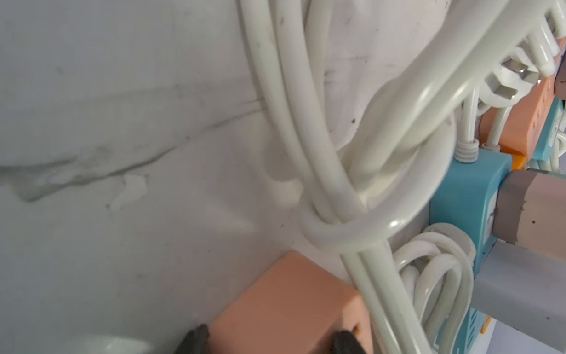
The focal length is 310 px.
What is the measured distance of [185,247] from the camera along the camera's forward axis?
8.8 centimetres

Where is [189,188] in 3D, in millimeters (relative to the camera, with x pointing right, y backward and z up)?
(-26, -85, -3)

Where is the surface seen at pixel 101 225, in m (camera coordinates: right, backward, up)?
(-0.043, -0.071, -0.011)

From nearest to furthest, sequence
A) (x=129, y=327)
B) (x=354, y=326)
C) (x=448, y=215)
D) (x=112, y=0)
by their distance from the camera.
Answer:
(x=112, y=0)
(x=129, y=327)
(x=354, y=326)
(x=448, y=215)

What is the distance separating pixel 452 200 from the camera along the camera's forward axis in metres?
0.198

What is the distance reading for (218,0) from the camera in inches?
3.02

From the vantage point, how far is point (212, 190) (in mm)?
90

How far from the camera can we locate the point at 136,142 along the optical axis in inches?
2.84

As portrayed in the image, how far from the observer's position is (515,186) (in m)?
0.196

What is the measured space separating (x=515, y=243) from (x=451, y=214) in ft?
0.152

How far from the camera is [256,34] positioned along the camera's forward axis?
81 millimetres

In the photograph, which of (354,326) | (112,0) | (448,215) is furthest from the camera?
(448,215)

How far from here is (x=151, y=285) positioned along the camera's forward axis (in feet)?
0.276

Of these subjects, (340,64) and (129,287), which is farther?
(340,64)

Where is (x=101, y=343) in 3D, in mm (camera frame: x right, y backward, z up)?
(-46, -78, -39)

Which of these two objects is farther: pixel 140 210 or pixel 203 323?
pixel 203 323

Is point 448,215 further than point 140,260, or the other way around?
point 448,215

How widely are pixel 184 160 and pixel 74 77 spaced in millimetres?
30

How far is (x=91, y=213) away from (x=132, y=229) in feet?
0.034

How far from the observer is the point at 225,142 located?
0.292 ft

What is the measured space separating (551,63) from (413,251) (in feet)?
0.463

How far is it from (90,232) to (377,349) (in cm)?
12.0
